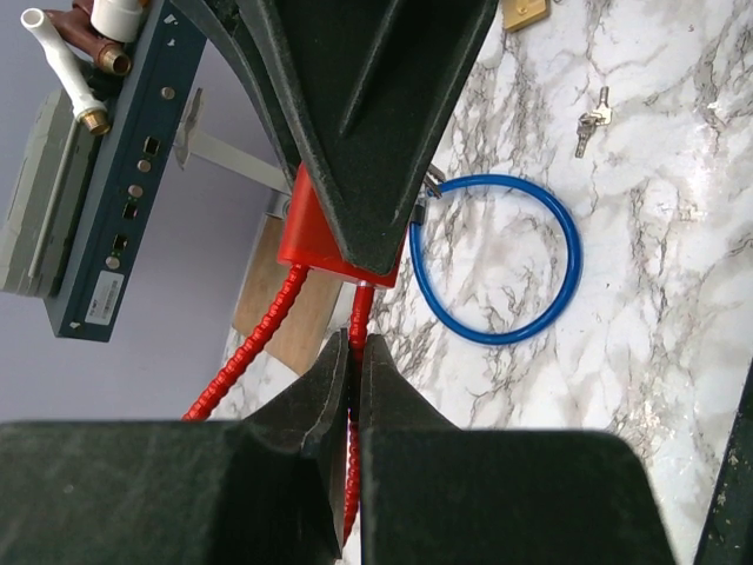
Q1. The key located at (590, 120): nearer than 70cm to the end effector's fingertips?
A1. Yes.

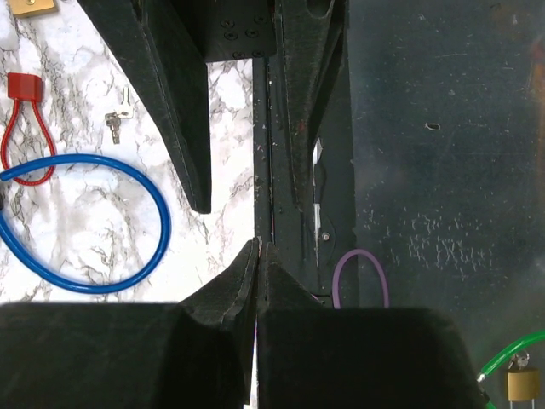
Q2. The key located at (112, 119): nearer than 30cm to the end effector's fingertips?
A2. No.

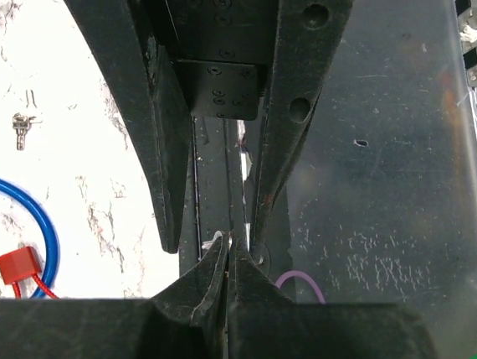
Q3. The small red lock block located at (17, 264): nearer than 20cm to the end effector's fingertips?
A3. No.

